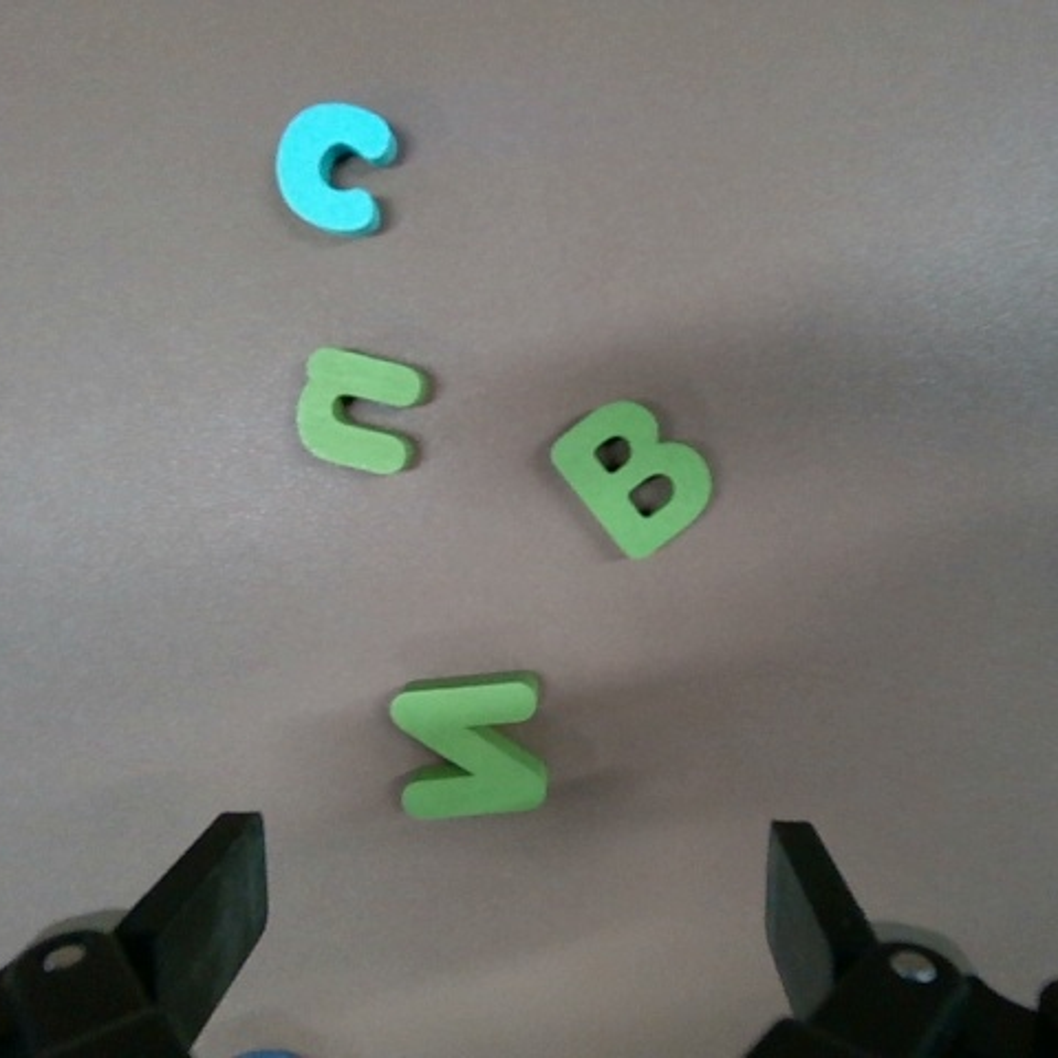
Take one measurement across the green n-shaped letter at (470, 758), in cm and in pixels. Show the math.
Real size ≈ 3.1 cm
Opposite edges: (463, 678), (475, 814)
Size in pixels = √((475 - 463)² + (814 - 678)²) = 137 px
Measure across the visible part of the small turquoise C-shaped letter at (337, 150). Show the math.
Real size ≈ 2.4 cm
Opposite edges: (319, 225), (348, 105)
Size in pixels = √((348 - 319)² + (225 - 105)²) = 123 px
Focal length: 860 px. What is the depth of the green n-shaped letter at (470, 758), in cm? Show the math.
Distance = focal length · real size / size in pixels = 860 · 3.1 / 137 = 19.5 cm
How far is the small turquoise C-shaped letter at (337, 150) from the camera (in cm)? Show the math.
Distance = focal length · real size / size in pixels = 860 · 2.4 / 123 = 16.8 cm
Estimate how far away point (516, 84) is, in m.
0.176
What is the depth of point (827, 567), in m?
0.189
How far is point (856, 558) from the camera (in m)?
0.189
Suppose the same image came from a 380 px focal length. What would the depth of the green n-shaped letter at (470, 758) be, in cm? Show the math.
Distance = focal length · real size / size in pixels = 380 · 3.1 / 137 = 8.6 cm
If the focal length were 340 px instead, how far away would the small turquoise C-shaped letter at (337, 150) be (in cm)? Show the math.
Distance = focal length · real size / size in pixels = 340 · 2.4 / 123 = 6.6 cm
